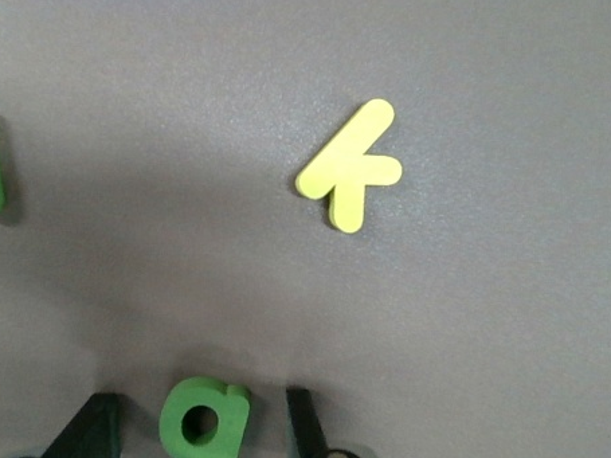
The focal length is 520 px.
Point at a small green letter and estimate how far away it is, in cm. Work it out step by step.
Pixel: (210, 447)
Edge pixels: (160, 426), (239, 446)
Span in pixels = sqrt((239 - 160)^2 + (446 - 426)^2) = 81 px
Real span: about 2.3 cm
Distance from the camera = focal length * real span / span in pixels = 520 * 2.3 / 81 = 14.8 cm
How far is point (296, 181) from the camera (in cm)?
14.3
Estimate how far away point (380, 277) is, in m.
0.149
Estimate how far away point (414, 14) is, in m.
0.143
